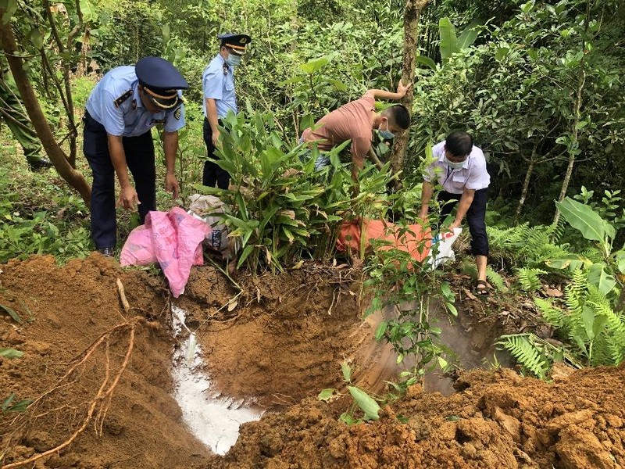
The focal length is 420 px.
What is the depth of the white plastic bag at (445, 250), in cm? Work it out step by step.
Edges: (461, 228), (432, 268)
Physical size ≈ 40.6 cm
Size in the image = √((461 − 432)² + (268 − 228)²) = 49 px
Distance from the camera = focal length × physical size ÷ size in the image = 420 × 40.6 ÷ 49 = 348.0 cm
